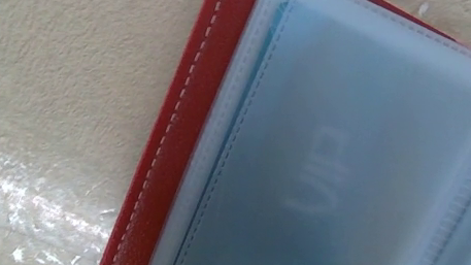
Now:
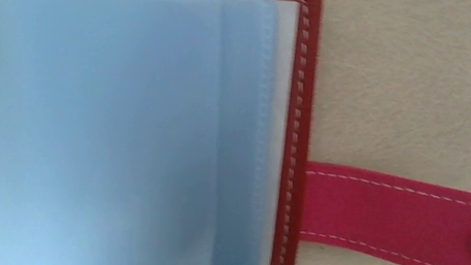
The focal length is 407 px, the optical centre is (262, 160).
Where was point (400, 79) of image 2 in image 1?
out of view
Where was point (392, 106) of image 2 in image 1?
out of view
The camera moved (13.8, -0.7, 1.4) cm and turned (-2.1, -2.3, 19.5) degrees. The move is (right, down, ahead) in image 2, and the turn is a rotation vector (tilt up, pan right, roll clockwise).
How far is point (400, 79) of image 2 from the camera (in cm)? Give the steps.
In image 1: out of view, so can't triangulate
Estimated depth: about 10.2 cm
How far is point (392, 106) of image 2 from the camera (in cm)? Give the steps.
In image 1: out of view, so can't triangulate
Estimated depth: about 10.4 cm
